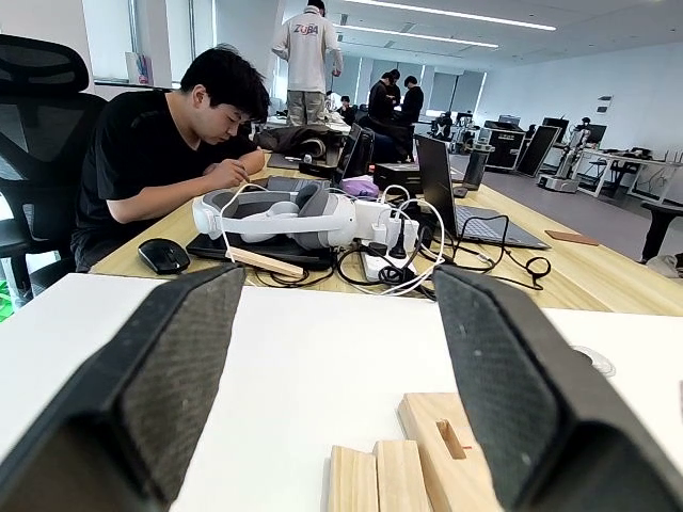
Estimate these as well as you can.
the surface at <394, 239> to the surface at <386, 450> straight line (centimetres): 41.9
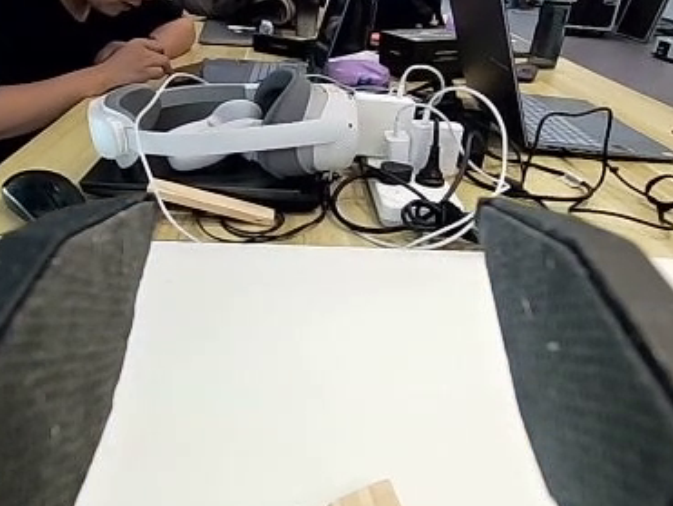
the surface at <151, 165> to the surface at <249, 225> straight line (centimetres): 12.1
